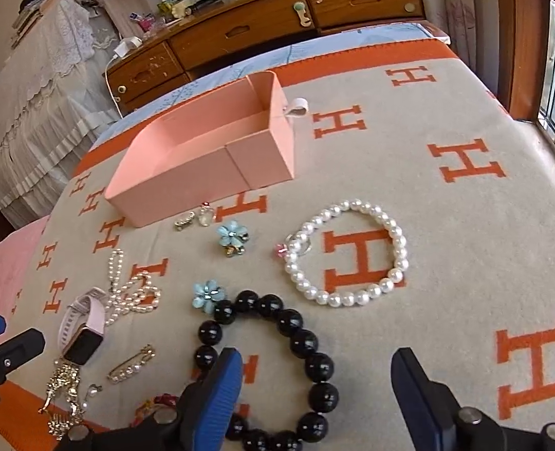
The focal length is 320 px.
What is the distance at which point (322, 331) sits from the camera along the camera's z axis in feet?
0.53

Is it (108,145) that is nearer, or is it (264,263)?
(264,263)

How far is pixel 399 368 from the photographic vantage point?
94 mm

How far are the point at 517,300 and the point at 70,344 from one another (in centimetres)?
31.7

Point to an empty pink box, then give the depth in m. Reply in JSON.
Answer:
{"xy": [208, 154], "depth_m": 0.229}

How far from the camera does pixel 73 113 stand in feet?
3.58

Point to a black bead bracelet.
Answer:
[275, 370]

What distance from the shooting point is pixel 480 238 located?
0.512ft

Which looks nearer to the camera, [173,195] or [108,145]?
[173,195]

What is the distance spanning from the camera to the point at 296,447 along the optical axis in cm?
11.9

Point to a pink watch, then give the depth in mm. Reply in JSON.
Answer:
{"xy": [82, 329], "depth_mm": 208}

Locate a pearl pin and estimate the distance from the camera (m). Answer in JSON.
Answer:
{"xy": [131, 365], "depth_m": 0.192}

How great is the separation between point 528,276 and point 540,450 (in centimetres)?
11.8

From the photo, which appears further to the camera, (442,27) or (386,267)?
(442,27)

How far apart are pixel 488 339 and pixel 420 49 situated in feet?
1.18

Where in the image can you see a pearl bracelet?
(351,255)

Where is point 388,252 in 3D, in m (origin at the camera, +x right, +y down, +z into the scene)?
(0.064, 0.015, 0.175)

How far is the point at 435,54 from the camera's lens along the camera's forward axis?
12.23 inches

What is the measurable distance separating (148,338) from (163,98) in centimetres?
50.6

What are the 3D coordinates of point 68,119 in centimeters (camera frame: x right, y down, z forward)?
(-93.2, -50.1, 111.4)

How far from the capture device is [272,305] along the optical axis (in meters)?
0.17

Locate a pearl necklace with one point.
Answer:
(131, 293)

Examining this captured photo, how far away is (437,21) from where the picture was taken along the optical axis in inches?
28.74
